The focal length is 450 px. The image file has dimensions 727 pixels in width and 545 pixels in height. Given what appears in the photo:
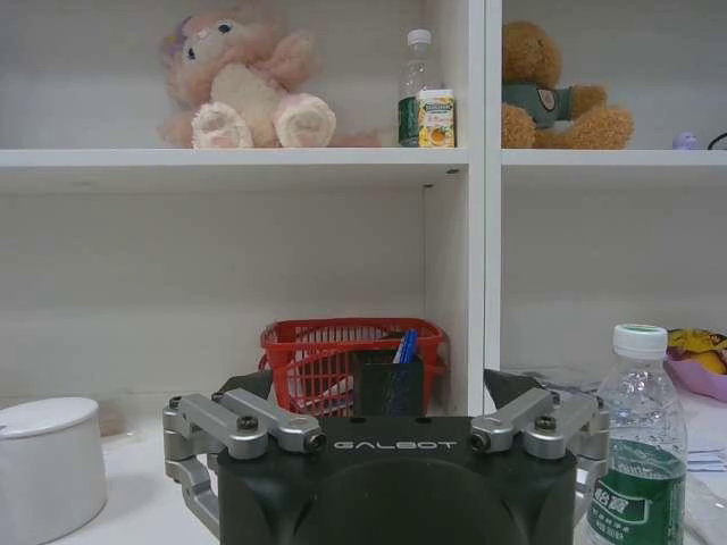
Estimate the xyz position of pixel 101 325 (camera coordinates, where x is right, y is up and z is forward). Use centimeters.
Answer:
(-41.4, -8.0, 71.3)

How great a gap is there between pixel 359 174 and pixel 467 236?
6.26 inches

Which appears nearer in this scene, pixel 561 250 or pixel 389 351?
pixel 389 351

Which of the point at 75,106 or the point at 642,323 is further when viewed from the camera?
the point at 642,323

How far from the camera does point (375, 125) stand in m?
0.723

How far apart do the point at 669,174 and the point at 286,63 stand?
53.8 cm

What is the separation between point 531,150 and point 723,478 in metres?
0.392

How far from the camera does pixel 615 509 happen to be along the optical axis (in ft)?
0.985

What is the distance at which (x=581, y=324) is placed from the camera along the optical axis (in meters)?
0.776

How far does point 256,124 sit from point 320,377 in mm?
342

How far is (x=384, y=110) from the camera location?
2.372 feet

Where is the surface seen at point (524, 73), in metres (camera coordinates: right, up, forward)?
(0.241, 0.294, 0.635)

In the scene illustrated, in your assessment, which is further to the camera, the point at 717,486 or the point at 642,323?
the point at 642,323

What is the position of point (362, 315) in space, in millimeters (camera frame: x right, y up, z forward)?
(9, -65, 745)

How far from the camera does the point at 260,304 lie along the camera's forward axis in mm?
731

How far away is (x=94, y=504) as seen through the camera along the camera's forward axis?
15.33 inches

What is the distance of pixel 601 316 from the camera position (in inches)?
30.60

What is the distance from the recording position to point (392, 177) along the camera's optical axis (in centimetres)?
59.2

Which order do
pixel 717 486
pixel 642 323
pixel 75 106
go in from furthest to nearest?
1. pixel 642 323
2. pixel 75 106
3. pixel 717 486

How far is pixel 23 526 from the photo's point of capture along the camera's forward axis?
34.9cm

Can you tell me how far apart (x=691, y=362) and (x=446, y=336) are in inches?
14.92

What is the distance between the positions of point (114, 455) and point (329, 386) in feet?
0.860

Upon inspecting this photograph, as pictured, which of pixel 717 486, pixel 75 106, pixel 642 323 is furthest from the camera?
pixel 642 323
